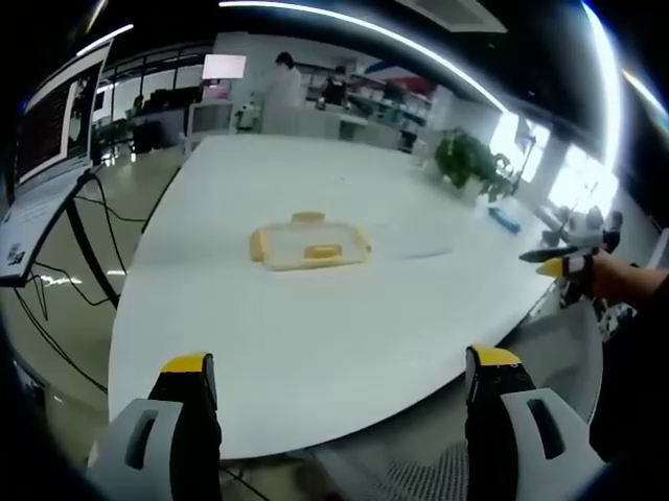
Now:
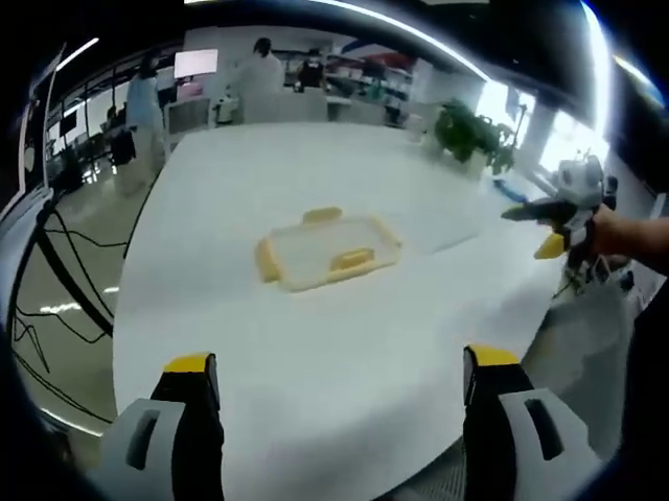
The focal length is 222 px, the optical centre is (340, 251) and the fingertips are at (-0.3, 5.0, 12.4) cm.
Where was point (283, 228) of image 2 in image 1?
[277, 223]
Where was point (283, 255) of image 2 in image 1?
[270, 243]
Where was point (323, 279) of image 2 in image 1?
[298, 264]
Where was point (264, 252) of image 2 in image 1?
[256, 239]
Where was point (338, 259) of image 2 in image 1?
[310, 249]
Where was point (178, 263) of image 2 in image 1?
[186, 239]
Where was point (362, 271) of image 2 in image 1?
[332, 264]
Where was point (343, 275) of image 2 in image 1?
[315, 263]
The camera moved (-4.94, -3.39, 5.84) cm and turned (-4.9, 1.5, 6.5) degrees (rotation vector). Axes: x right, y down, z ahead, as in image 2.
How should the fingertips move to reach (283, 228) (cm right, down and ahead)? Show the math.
Match in image 1: (277, 223)
Lens distortion: too large to triangulate
Depth by eye ≈ 32.3 cm
Right of the camera ≈ -8.5 cm
Down from the camera ≈ -3.4 cm
From the fingertips = (right, down, depth) - fingertips = (-8.5, -3.4, 32.3) - (-0.3, 5.0, 12.4) = (-8.2, -8.4, 19.9) cm
Would closing now pinch that exact spot? no
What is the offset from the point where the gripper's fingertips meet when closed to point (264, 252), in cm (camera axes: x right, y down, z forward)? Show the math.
Match in image 1: (256, 239)
Lens distortion: small
Without the rotation = (256, 239) rotated by (4.9, -1.5, -6.5) degrees = (247, 230)
Parallax in y = 230 - 252 = -22 px
Pixels from centre = 230 - 251 = -21 px
Depth = (focal length * move down - pixels from centre * move ahead) / parallax = (222 * (-3.39) - (-21) * 5.84) / (-22) = (-752.58 - (-122.64)) / (-22) = -629.94 / (-22) = 28.6 cm
Right of the camera ≈ -10.2 cm
Down from the camera ≈ 0.1 cm
From the fingertips = (right, down, depth) - fingertips = (-10.2, 0.1, 28.6) - (-0.3, 5.0, 12.4) = (-9.9, -4.9, 16.2) cm
Would closing now pinch that exact spot? no
